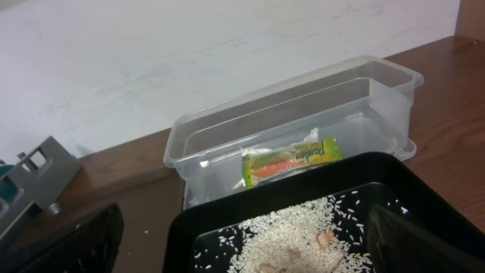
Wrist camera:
Fingertips: closer than 200 millimetres to the black tray at (373, 174)?
=> nope
Fingertips: closer than 600 millimetres to the orange-and-green snack wrapper at (304, 155)?
=> yep
